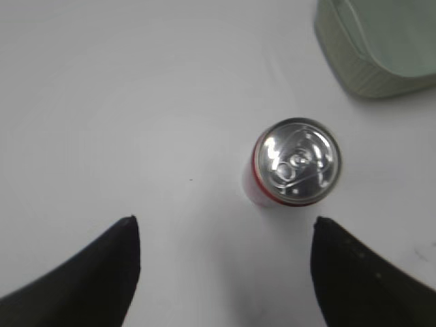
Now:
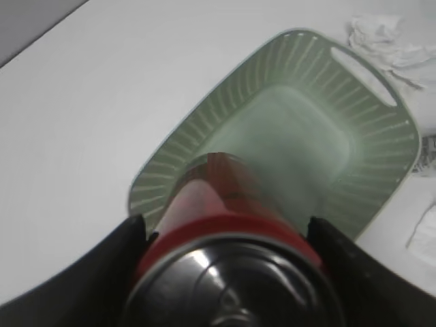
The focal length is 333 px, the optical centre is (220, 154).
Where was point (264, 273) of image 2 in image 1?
moved
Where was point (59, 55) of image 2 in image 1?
out of view
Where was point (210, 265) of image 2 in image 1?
moved
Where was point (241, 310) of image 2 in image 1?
moved
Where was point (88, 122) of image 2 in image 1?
out of view
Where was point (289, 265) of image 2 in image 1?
moved
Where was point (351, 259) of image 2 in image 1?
on the gripper
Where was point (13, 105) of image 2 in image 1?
out of view
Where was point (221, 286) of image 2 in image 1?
moved
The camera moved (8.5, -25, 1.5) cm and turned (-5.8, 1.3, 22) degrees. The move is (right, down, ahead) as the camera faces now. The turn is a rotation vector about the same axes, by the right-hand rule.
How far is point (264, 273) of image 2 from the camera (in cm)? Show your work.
Match in image 1: it moved, so can't triangulate
Depth by eye ≈ 7.9 cm
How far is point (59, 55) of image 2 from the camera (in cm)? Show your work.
Match in image 1: out of view, so can't triangulate
Depth by eye ≈ 35.1 cm
